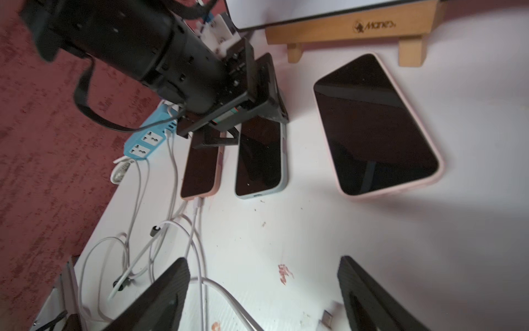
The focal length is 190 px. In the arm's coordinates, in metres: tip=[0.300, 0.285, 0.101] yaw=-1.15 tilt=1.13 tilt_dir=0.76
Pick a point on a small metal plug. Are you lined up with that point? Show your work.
Small metal plug: at (329, 317)
Going straight down, the gripper lands at: (320, 277)
Offset right in the image ≈ 0.002 m
Offset up in the image ≈ -0.025 m
Image right, in the arm's axes = (cos(yaw), sin(yaw)) = (cos(-1.15), sin(-1.15)) = (0.408, -0.913)
Image up, in the arm's axes = (-sin(yaw), cos(yaw)) = (0.913, 0.408)
Move = offset right * image right + offset up * image up = 0.002 * (0.408, -0.913) + (-0.025) * (0.913, 0.408) = (-0.022, -0.012) m
New position = tip + move = (0.300, 0.285) + (-0.022, -0.012) = (0.278, 0.273) m
Length of the move = sqrt((-0.022)^2 + (-0.012)^2) = 0.025 m
Lined up (within 0.02 m)? 0.025 >= 0.02, so no
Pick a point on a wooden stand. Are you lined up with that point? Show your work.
Wooden stand: at (354, 28)
Going straight down, the gripper lands at: (320, 277)
Offset right in the image ≈ 0.084 m
Offset up in the image ≈ 0.182 m
Image right, in the arm's axes = (cos(yaw), sin(yaw)) = (cos(-1.15), sin(-1.15)) = (0.408, -0.913)
Image up, in the arm's axes = (-sin(yaw), cos(yaw)) = (0.913, 0.408)
Move = offset right * image right + offset up * image up = 0.084 * (0.408, -0.913) + 0.182 * (0.913, 0.408) = (0.200, -0.002) m
New position = tip + move = (0.300, 0.285) + (0.200, -0.002) = (0.500, 0.283) m
Length of the move = sqrt(0.200^2 + (-0.002)^2) = 0.200 m
Lined up (within 0.02 m)? 0.200 >= 0.02, so no
